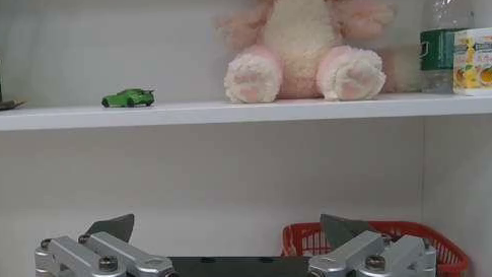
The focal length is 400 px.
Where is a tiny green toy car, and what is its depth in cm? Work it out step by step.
Pixel: (127, 97)
Edges: (102, 99), (153, 97)
Span in pixels = sqrt((153 - 102)^2 + (99 - 97)^2) = 51 px
True span ≈ 7.5 cm
Distance = focal length * true span / span in pixels = 400 * 7.5 / 51 = 58.8 cm
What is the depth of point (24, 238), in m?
0.764
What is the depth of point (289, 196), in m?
0.715
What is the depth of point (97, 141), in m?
0.727
